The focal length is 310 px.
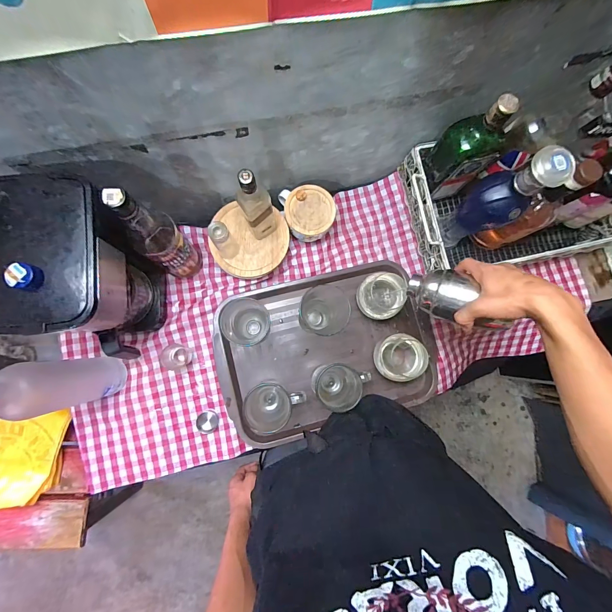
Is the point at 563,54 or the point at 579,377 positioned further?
the point at 563,54

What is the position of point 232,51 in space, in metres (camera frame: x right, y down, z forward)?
(-0.078, -0.269, 0.329)

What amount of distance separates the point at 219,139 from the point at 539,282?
46.3 cm

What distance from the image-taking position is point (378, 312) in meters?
0.615

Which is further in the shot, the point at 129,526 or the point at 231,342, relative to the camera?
the point at 129,526

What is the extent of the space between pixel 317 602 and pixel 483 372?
4.290ft

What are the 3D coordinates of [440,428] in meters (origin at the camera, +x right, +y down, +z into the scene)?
(0.565, 0.517, 1.305)

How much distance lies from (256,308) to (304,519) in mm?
373

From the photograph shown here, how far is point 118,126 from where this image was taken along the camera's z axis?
1.289 feet

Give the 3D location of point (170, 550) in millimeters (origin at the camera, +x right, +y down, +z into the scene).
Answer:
(-525, 945, 1198)

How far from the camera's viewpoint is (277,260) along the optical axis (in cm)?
60.0

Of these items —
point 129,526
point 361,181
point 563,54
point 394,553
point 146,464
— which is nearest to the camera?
point 394,553

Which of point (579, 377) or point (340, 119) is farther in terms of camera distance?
point (340, 119)

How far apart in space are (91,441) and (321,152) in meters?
0.678

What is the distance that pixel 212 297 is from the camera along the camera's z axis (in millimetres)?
617

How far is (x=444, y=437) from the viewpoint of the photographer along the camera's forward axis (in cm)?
131.1

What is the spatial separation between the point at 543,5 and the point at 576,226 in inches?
16.97

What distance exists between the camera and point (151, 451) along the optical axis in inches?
23.03

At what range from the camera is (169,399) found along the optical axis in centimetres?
60.0

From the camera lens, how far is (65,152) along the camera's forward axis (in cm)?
41.0

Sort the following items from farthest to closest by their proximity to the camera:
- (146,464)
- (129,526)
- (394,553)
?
1. (129,526)
2. (146,464)
3. (394,553)

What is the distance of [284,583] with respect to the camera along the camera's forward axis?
294 millimetres

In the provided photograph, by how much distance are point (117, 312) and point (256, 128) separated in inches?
13.07
